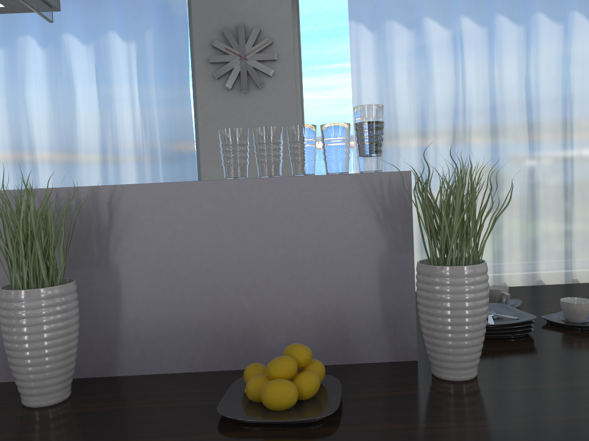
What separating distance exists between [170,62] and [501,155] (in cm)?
267

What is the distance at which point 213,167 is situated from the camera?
4.07 metres

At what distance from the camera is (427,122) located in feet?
13.7

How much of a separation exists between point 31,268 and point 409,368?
825 millimetres

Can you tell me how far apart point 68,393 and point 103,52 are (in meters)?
3.55

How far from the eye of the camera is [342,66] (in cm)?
433

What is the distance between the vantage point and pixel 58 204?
1160mm

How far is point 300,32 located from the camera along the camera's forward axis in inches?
169

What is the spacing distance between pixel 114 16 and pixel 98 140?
96 centimetres

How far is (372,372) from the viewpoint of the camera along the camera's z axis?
46.8 inches

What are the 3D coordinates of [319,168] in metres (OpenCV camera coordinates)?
(0.20, -0.42, 4.37)

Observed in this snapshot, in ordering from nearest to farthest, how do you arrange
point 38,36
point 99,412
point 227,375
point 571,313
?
1. point 99,412
2. point 227,375
3. point 571,313
4. point 38,36

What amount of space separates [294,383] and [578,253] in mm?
3977

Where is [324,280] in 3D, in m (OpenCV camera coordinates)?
(0.07, 0.14, 1.24)

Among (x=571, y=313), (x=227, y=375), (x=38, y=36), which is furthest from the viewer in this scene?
(x=38, y=36)

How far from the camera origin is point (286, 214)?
4.03ft

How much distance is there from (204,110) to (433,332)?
3275 mm

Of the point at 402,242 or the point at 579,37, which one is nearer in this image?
the point at 402,242

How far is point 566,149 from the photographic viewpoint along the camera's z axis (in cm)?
420

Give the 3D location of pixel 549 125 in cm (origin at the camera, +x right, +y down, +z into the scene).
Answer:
(199, -74, 419)

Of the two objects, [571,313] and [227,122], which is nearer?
[571,313]

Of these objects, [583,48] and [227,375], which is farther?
[583,48]

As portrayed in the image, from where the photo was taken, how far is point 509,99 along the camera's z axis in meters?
4.18
